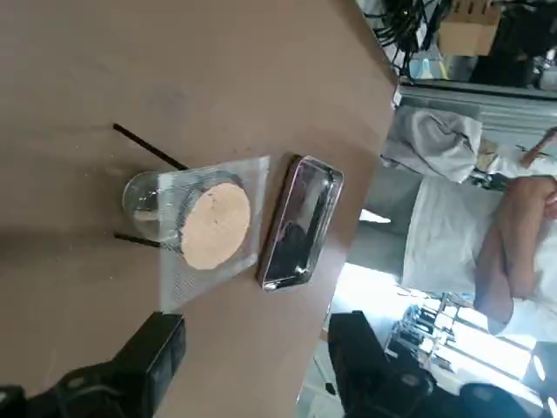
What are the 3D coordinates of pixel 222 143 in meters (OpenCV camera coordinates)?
(-0.079, -0.093, 0.452)

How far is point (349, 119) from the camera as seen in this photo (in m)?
0.733

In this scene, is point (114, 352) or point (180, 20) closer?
point (180, 20)

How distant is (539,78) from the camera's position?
424.7 cm

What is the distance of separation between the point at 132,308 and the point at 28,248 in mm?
149

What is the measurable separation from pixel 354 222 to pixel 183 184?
74.0 cm

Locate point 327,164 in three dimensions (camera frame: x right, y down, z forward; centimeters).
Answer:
(9.2, -9.6, 66.6)

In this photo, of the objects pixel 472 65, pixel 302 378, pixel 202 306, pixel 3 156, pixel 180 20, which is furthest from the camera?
pixel 472 65

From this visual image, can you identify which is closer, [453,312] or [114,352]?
[114,352]

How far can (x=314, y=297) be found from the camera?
2.866 ft

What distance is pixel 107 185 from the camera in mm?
342

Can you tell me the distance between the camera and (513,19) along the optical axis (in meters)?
3.737

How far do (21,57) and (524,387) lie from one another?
7.064 metres

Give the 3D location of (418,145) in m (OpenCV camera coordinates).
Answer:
(0.653, -0.318, 1.600)

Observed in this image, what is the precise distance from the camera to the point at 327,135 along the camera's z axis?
2.211 ft

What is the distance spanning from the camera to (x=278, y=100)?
0.519 metres

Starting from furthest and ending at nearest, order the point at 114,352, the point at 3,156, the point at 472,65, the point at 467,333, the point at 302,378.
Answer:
1. the point at 467,333
2. the point at 472,65
3. the point at 302,378
4. the point at 114,352
5. the point at 3,156

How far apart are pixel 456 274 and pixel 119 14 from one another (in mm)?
1079

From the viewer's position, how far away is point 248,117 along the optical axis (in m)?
0.479

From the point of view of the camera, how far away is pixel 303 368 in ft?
3.145

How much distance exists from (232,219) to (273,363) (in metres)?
0.589

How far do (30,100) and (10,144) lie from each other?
0.038 m
